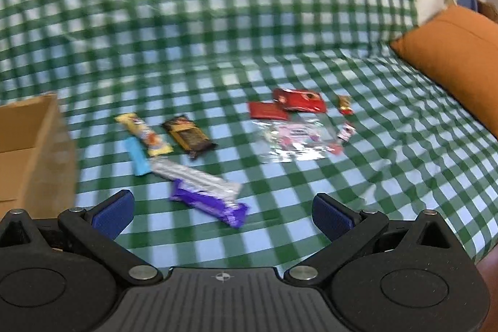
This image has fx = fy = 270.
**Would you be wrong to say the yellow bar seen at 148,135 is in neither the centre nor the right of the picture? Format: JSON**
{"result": "no"}

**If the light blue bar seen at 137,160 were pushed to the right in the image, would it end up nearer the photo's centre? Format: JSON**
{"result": "yes"}

